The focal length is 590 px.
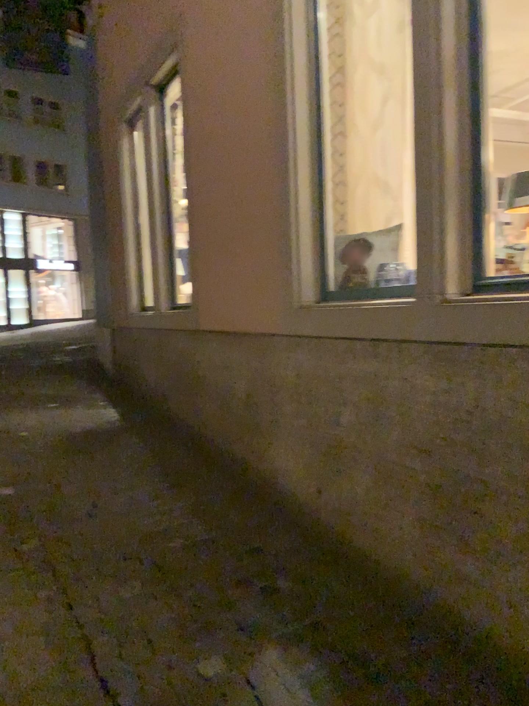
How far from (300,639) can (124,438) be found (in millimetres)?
2677

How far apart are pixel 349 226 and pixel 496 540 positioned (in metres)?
1.83

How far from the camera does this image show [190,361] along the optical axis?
447cm

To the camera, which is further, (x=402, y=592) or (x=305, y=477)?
(x=305, y=477)

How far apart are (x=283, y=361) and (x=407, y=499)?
3.73ft

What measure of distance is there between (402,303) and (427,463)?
0.63 meters

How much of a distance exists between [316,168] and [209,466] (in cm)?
203

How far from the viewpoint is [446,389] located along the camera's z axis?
6.93ft

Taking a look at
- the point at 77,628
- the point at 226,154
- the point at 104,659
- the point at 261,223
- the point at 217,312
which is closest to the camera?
the point at 104,659

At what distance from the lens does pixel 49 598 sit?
2438 mm

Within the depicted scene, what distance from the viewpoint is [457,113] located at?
212 cm

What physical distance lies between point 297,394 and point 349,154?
1301 mm

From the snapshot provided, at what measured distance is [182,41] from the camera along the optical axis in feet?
14.6

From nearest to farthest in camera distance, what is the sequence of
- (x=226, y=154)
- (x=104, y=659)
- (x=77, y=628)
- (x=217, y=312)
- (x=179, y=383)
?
(x=104, y=659), (x=77, y=628), (x=226, y=154), (x=217, y=312), (x=179, y=383)

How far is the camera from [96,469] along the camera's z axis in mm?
3893

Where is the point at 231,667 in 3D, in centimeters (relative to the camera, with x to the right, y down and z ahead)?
(-11, 110, 201)

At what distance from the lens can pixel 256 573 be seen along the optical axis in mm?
2602

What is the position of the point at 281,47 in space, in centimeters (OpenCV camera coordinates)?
(9, -154, 303)

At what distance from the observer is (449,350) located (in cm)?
210

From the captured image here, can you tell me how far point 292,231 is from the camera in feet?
10.3

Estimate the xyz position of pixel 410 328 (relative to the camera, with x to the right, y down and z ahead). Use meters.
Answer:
(0.57, -0.07, 2.28)

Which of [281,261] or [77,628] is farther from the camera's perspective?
[281,261]
